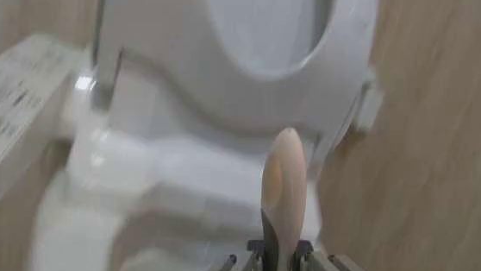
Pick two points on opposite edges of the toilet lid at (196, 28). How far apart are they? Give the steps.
Real size ≈ 37.3 cm
Opposite edges: (102, 19), (370, 47)
Size in the image = √((370 - 102)² + (47 - 19)²) = 269 px
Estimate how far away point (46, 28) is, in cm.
57.0
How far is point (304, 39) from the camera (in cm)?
46.1
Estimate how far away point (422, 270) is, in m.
0.56
